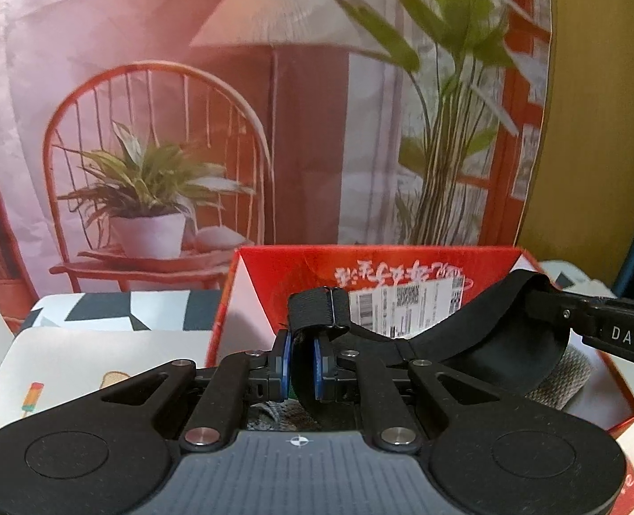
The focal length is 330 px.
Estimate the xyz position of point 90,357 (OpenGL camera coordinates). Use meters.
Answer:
(-0.279, -0.125, -0.325)

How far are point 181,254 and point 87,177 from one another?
8.85 inches

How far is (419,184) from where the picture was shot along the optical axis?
55.0cm

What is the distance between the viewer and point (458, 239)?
0.613 m

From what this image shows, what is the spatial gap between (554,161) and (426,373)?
2.176 feet

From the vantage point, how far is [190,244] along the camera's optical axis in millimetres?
553

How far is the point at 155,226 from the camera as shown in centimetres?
52.3

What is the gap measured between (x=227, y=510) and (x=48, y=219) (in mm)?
669

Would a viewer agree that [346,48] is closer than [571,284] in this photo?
Yes

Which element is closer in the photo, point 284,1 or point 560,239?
point 284,1

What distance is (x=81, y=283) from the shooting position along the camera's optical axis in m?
0.561

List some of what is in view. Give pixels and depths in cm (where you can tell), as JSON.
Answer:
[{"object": "open red box", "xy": [394, 265], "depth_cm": 31.8}, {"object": "tabletop", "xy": [96, 358], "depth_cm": 32.6}, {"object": "black eye mask", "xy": [480, 341], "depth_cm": 17.4}, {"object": "grey knitted roll", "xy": [566, 373]}]

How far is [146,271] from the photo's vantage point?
1.860 feet

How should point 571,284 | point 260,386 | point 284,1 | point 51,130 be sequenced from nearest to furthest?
point 260,386 → point 284,1 → point 51,130 → point 571,284

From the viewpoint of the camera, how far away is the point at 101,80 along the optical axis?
37.2 cm

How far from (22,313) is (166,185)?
0.540 m

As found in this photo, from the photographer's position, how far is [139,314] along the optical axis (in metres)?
0.405

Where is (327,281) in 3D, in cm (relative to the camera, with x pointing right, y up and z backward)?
(1.0, -2.3, -32.3)
